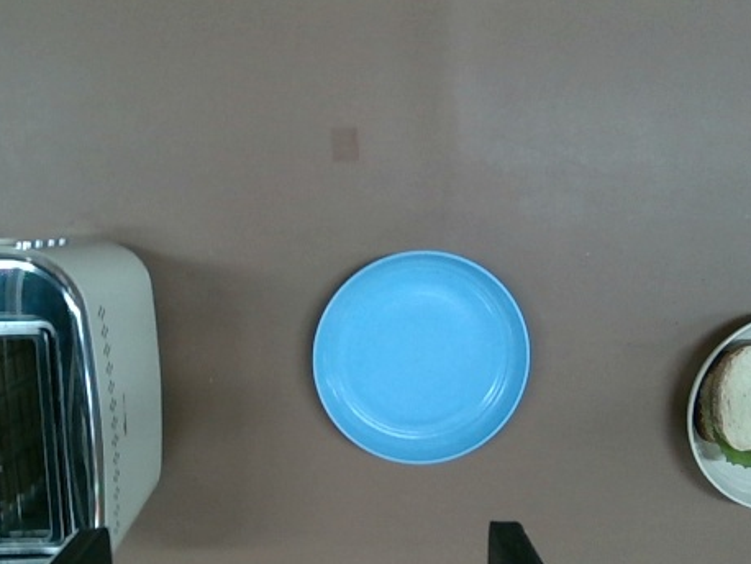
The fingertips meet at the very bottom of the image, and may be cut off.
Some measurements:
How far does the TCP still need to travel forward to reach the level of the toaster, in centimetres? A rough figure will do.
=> 26
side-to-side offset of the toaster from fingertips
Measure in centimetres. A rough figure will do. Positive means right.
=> -22
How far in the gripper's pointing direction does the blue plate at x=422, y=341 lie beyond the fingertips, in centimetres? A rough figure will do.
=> 43
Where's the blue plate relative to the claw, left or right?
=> right
